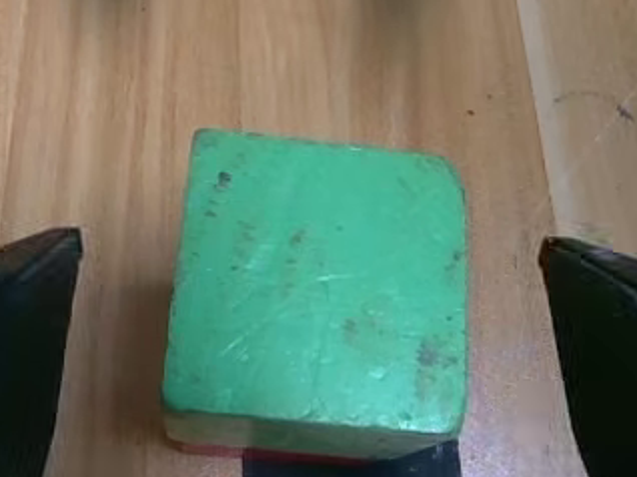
Question: In this image, which is closer: the point at (113, 223) or the point at (601, 363)?
Answer: The point at (601, 363).

Question: In this image, which is closer: the point at (553, 455) or the point at (551, 109)?
Answer: The point at (553, 455).

Question: At what distance from the camera does the point at (499, 251) appear?
Answer: 19.8 cm.

Question: Is the gap between the camera and the point at (59, 49) smaller than 40 cm?
Answer: Yes.

Question: Not the pixel distance, the real one: how far is the point at (553, 455) from the point at (59, 49)?
Answer: 15.5 cm.

Question: Please tell me the depth of the point at (177, 127) as seen from the camera.
Answer: 19.5 cm.

Question: Distance from the point at (499, 251) to the point at (551, 109)?
Answer: 4.3 cm.

